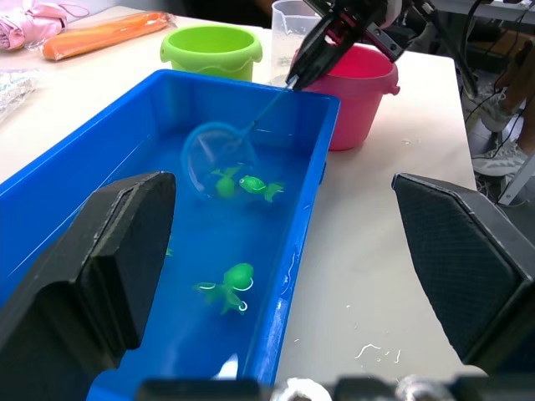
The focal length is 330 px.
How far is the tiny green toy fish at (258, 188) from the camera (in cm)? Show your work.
Real span ≈ 3.5 cm
Opposite edges: (239, 184), (277, 192)
Span in pixels = √((277 − 239)² + (192 − 184)²) = 39 px
Depth = focal length × real span / span in pixels = 330 × 3.5 / 39 = 29.6 cm
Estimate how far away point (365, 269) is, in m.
0.26
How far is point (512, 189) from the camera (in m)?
1.29
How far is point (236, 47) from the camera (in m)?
0.43
